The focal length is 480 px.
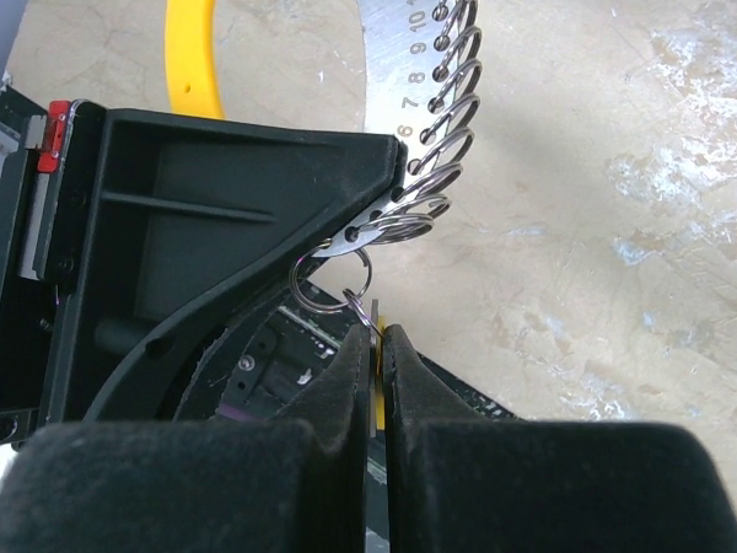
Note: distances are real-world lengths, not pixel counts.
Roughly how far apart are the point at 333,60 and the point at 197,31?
24.1 centimetres

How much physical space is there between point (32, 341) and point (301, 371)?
0.886ft

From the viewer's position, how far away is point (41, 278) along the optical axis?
0.129 metres

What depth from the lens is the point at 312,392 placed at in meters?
0.094

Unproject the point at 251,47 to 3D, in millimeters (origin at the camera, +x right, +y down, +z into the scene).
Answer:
(-94, -183, 391)

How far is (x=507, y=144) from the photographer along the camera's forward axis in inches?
13.42

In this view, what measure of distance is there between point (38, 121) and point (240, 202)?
0.187ft

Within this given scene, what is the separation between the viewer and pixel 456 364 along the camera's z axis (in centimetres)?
36.4

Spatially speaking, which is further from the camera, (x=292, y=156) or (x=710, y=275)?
(x=710, y=275)

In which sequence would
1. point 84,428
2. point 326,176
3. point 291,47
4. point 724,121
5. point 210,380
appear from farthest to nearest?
point 291,47, point 724,121, point 210,380, point 326,176, point 84,428

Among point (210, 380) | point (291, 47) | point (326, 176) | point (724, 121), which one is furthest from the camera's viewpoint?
point (291, 47)

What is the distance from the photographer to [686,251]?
1.028 feet

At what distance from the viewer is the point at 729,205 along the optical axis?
304mm

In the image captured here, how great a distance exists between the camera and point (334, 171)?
127 mm

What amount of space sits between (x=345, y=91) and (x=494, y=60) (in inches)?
4.40

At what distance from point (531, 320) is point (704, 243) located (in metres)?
0.123

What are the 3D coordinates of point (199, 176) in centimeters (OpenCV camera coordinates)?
(-4.9, -2.9, 14.1)

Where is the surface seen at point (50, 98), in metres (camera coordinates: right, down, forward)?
(-0.292, -0.163, 0.451)

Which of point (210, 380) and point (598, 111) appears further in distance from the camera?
point (598, 111)

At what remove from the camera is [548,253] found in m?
0.339

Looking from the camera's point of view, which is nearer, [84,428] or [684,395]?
[84,428]

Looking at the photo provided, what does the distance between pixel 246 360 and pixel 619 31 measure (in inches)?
14.38

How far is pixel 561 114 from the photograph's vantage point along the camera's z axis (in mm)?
329
